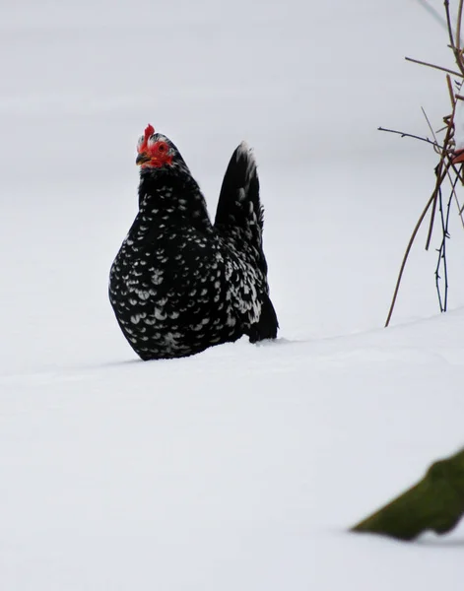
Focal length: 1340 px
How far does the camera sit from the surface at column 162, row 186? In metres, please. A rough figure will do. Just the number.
2.20

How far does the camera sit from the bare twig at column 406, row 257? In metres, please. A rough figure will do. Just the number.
1.65

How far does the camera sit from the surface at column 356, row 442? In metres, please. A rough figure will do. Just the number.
1.49

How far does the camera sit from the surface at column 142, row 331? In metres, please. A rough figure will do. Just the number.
2.18

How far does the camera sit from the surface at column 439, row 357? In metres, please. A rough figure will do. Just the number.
1.68

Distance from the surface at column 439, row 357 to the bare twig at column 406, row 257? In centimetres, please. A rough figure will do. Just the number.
14

